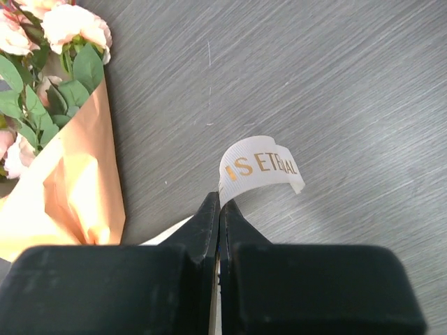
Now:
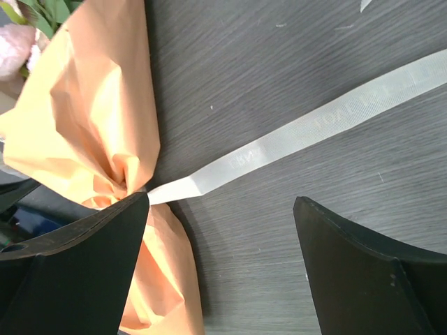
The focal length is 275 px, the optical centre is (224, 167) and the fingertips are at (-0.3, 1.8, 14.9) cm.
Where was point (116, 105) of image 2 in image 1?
[92, 187]
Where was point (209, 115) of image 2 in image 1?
[164, 188]
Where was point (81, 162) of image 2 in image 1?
[62, 237]
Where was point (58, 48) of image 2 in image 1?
[51, 150]
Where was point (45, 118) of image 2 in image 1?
[36, 203]
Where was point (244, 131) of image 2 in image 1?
[193, 197]
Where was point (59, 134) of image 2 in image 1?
[46, 214]
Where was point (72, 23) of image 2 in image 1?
[63, 133]
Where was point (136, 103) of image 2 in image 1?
[107, 185]
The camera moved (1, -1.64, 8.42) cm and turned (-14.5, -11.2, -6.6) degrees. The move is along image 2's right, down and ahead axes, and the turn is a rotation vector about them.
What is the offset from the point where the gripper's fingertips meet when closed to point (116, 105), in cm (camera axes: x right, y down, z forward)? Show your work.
Same point in image 1: (92, 187)
Lens distortion: small
With the camera's turn undone = (92, 187) rotated by (14.5, 11.2, 6.6) degrees = (154, 106)
Shift in x = 154 - 116 = 38 px
Pixels from centre = 154 - 224 = -70 px
Depth = (focal length * move right - pixels from centre * move ahead) / shift = (275 * 1 - (-70) * 8.42) / 38 = (275 - (-589.4)) / 38 = 864.4 / 38 = 22.7 cm
Right of the camera = (x - centre x) * depth / focal length = (116 - 224) * 22.7 / 275 = -8.9 cm
Down from the camera = (y - centre y) * depth / focal length = (105 - 167) * 22.7 / 275 = -5.1 cm
Offset = (right, down, depth) - fingertips = (-8.9, -5.1, 22.7) - (-0.3, 1.8, 14.9) = (-8.6, -6.9, 7.8) cm
Is that point where the fingertips would close? no
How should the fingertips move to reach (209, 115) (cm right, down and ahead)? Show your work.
Same point in image 1: (164, 188)
Lens distortion: small
With the camera's turn undone = (164, 188) rotated by (14.5, 11.2, 6.6) degrees = (220, 114)
Shift in x = 220 - 209 = 11 px
Pixels from centre = 220 - 224 = -4 px
Depth = (focal length * move right - pixels from centre * move ahead) / shift = (275 * 1 - (-4) * 8.42) / 11 = (275 - (-33.68)) / 11 = 308.68 / 11 = 28.1 cm
Right of the camera = (x - centre x) * depth / focal length = (209 - 224) * 28.1 / 275 = -1.5 cm
Down from the camera = (y - centre y) * depth / focal length = (115 - 167) * 28.1 / 275 = -5.3 cm
Offset = (right, down, depth) - fingertips = (-1.5, -5.3, 28.1) - (-0.3, 1.8, 14.9) = (-1.2, -7.1, 13.2) cm
Is that point where the fingertips would close? no
